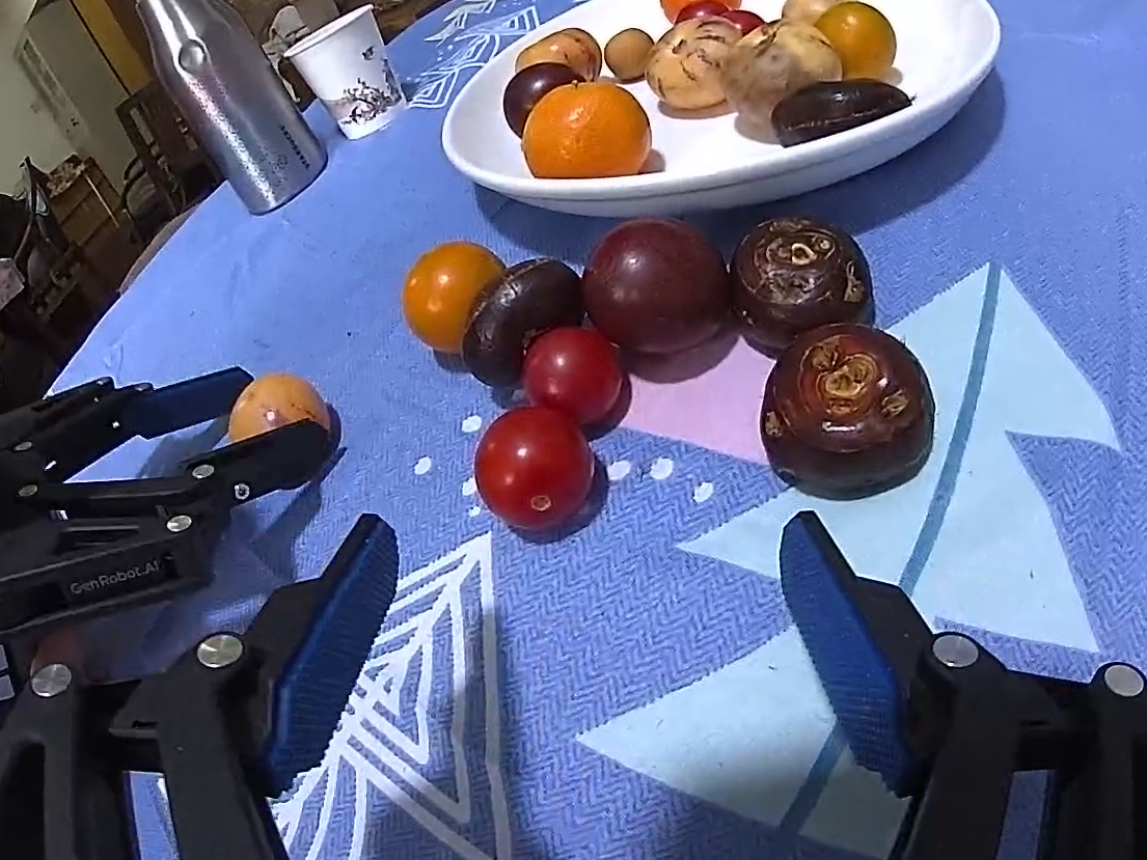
Tell me how wide the red tomato at pixel (x=533, y=466) is.
A. 19 mm
B. 12 mm
C. 46 mm
D. 29 mm
D. 29 mm

closest to cam between the red tomato at pixel (x=533, y=466) and the paper cup at pixel (x=342, y=63)?
A. the red tomato
B. the paper cup
A. the red tomato

